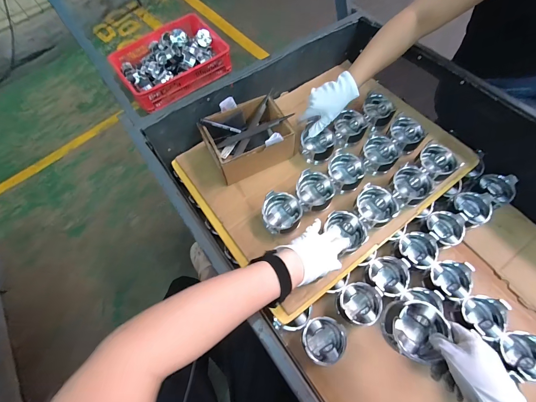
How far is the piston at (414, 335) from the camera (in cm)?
40.3
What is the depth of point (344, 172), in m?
0.592
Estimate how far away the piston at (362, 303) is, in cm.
56.4
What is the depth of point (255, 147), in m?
0.595
